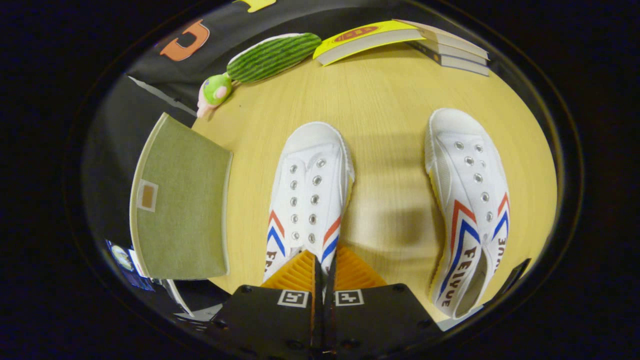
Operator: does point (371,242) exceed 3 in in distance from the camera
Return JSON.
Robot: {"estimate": true}
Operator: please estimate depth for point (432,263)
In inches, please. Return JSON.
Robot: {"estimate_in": 4.6}
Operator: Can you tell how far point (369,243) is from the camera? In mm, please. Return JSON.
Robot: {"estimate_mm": 149}
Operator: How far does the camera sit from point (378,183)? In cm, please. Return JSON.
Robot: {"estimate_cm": 16.7}
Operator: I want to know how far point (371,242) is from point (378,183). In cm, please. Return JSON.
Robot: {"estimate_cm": 7.2}
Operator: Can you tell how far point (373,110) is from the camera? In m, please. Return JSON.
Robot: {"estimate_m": 0.201}
